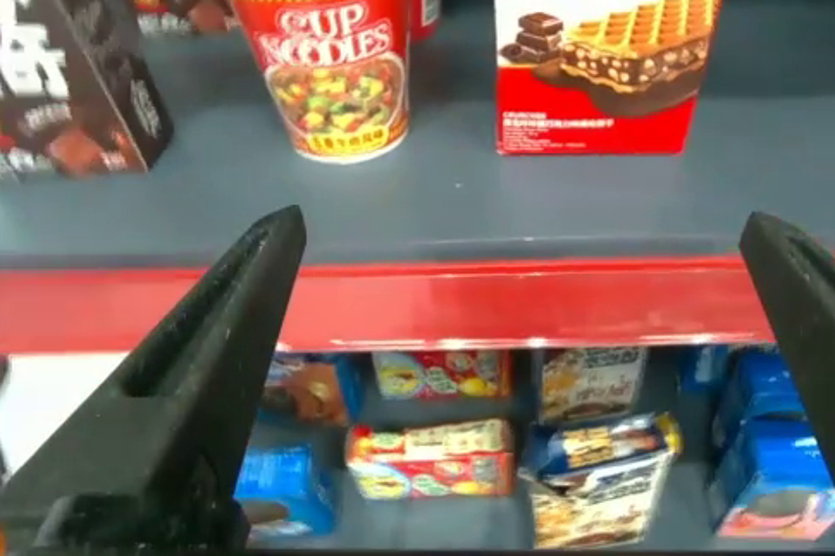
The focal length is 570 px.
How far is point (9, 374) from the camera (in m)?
0.259
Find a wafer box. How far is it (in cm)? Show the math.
Location: (606, 47)
Opposite edges: (496, 49), (710, 49)
Apparent size = 710 - 496 = 214 px
Real size ≈ 9.5 cm
Depth = focal length × real size / apparent size = 570 × 9.5 / 214 = 25.3 cm
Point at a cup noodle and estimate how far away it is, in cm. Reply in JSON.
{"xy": [322, 47], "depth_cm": 24.4}
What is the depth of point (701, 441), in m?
0.576
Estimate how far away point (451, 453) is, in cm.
51.6
